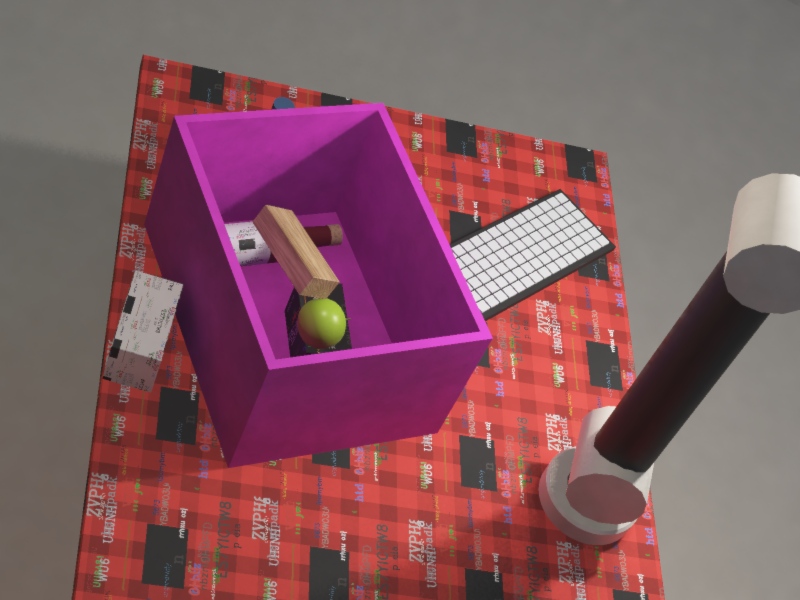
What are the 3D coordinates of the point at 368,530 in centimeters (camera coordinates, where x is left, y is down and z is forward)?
(4.0, 29.2, 201.5)

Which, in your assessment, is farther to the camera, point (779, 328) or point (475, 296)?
point (779, 328)

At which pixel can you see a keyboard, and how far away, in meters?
(528, 252), 2.375 meters

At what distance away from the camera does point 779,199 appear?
170.6 cm

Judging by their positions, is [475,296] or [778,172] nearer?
[475,296]

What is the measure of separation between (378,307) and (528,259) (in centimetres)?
26.7

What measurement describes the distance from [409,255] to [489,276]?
229mm

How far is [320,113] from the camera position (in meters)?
2.13

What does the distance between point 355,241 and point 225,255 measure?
377 mm

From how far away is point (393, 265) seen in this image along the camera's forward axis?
2176mm

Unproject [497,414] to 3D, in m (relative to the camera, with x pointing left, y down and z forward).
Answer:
(-0.134, 0.158, 2.191)

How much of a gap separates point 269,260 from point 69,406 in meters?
0.92

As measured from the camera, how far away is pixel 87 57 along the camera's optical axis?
3.53 metres

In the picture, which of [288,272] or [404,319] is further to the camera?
[404,319]

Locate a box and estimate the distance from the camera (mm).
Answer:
(142,331), 2007 mm

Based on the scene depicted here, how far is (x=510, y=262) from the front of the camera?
235.1 centimetres

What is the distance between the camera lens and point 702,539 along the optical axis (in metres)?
3.23

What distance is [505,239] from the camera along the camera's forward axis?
93.58 inches

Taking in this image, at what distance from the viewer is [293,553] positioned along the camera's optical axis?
6.437 ft
